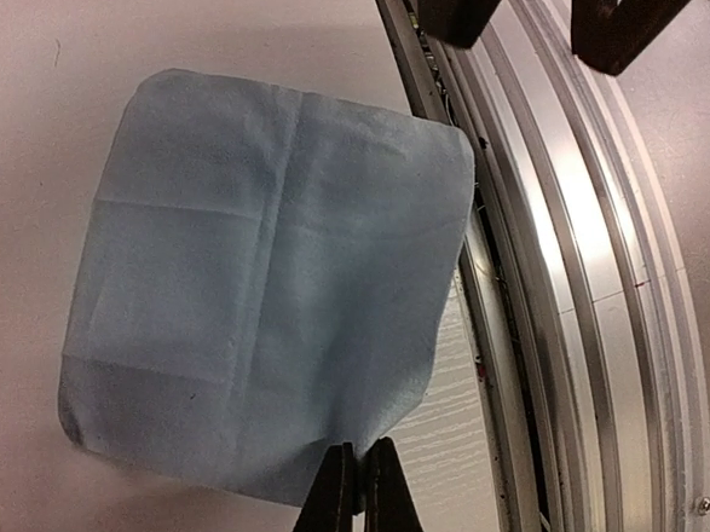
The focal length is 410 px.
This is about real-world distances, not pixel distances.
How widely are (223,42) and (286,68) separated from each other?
3.0cm

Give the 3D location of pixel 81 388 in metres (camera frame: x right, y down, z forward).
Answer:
(-0.089, 0.041, 0.111)

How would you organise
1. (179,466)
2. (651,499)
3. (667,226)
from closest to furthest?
(179,466) < (651,499) < (667,226)

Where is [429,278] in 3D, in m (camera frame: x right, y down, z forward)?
(0.024, 0.004, 0.129)

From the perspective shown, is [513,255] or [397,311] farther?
[513,255]

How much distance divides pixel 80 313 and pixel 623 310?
0.203 m

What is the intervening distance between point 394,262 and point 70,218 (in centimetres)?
11.5

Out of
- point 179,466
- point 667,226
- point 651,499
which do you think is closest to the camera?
point 179,466

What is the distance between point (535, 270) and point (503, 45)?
10.3cm

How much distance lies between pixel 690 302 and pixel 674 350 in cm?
2.7

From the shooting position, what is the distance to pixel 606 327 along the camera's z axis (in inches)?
5.56

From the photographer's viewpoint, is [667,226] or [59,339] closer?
[59,339]

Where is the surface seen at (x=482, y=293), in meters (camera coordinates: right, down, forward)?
(0.047, 0.010, 0.147)

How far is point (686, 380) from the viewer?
0.143 metres

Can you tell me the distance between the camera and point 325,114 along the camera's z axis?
143 mm

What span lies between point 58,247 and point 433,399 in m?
0.141

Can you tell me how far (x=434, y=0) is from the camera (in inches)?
2.61

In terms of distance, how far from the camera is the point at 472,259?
14.9 cm

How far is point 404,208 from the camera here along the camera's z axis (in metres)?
0.138

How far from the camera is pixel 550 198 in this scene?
0.484 feet

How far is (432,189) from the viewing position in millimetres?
139

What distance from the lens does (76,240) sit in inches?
4.75

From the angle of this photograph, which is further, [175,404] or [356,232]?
[356,232]
